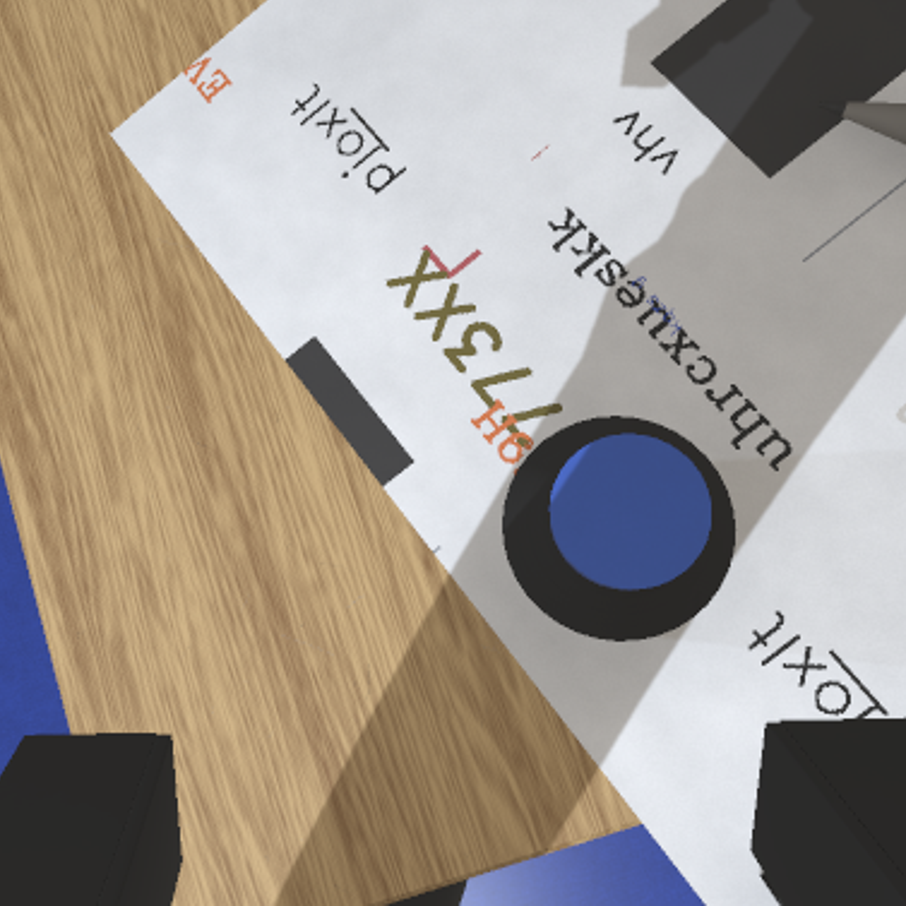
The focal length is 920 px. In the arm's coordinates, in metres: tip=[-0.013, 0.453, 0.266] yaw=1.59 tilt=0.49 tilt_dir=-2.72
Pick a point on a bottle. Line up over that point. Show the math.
Bottle: at (618, 529)
Where the gripper would land: (529, 654)
Error right in the image ≈ 0.022 m
Error up in the image ≈ 0.030 m
Image right, in the arm's axes = (cos(yaw), sin(yaw)) = (cos(1.59), sin(1.59)) = (-0.019, 1.000)
Image up, in the arm's axes = (-sin(yaw), cos(yaw)) = (-1.000, -0.019)
Move = error right × image right + error up × image up = 0.022 × (-0.019, 1.000) + 0.030 × (-1.000, -0.019) = (-0.030, 0.021) m
Target = tip + move = (-0.013, 0.453) + (-0.030, 0.021) = (-0.043, 0.474) m
Distance to move = √((-0.030)² + 0.021²) = 0.037 m
Already lined up (within 0.02 m)? 0.037 ≥ 0.02, so no
